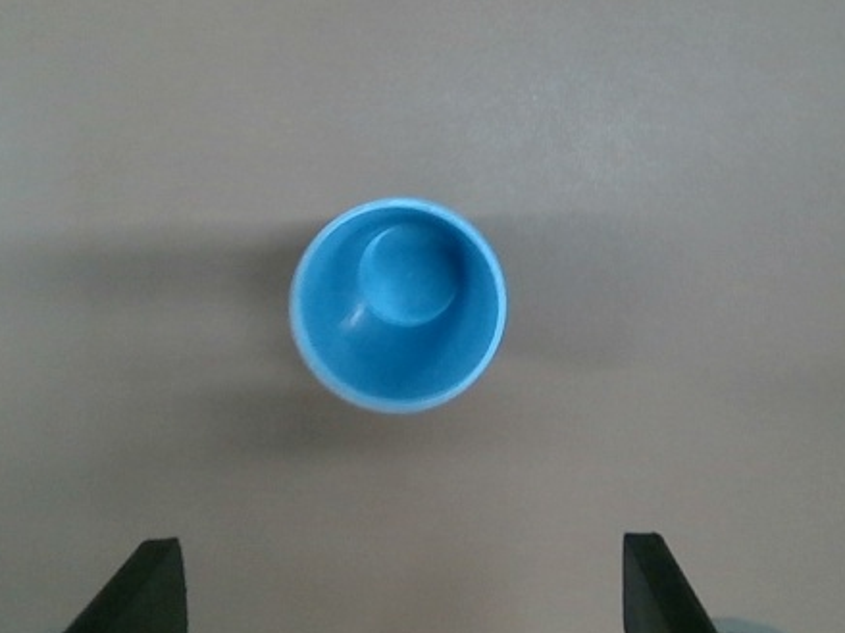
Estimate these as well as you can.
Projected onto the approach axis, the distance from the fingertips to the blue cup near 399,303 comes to 9.0 inches.
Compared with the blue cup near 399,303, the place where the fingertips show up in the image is lower.
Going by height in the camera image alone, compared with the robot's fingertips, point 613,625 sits lower.
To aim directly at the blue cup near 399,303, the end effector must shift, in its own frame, up.
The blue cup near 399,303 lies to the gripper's left.
